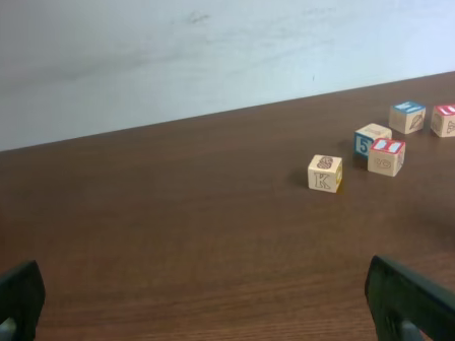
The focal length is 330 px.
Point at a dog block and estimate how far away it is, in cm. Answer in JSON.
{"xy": [451, 116], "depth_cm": 40.0}
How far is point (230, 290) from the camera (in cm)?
28.7
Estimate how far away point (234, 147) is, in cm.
50.2
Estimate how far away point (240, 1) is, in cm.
52.9
